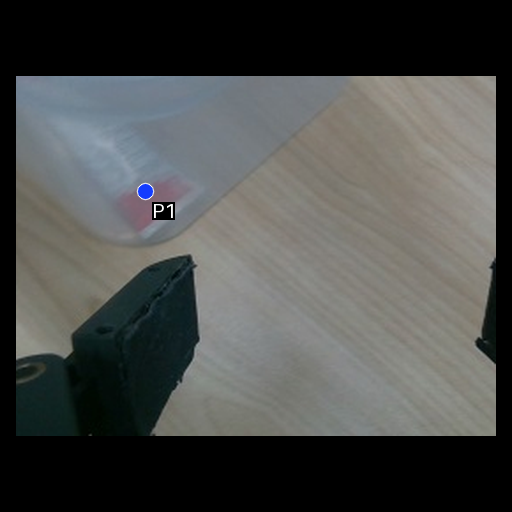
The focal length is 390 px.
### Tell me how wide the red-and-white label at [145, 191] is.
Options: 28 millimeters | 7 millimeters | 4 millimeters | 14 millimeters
28 millimeters

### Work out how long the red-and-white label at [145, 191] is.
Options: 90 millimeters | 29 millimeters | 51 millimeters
51 millimeters

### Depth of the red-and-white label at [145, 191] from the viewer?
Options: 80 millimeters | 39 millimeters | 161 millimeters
161 millimeters

